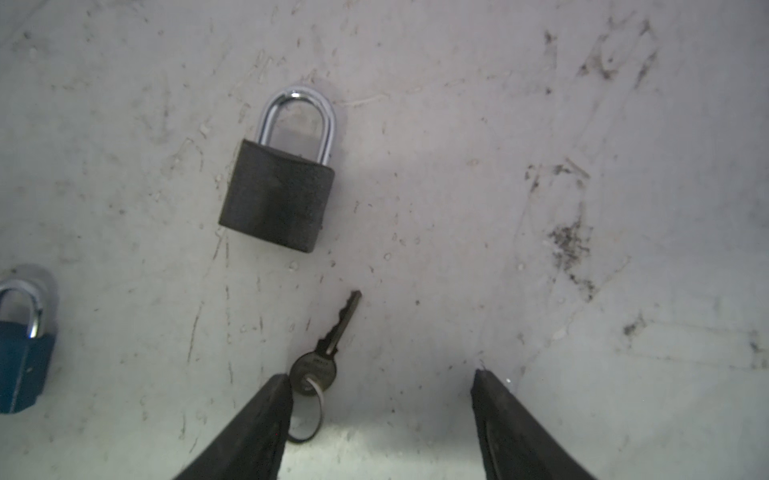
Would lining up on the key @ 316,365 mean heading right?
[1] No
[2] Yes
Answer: 1
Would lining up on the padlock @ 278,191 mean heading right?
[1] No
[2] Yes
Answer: 1
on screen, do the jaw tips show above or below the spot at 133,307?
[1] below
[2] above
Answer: 1
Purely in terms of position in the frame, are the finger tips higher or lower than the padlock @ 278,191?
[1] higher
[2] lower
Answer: 2
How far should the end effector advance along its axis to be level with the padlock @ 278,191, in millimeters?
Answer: 24 mm.
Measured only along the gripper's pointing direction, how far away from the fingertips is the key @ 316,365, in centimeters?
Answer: 0.7 cm.
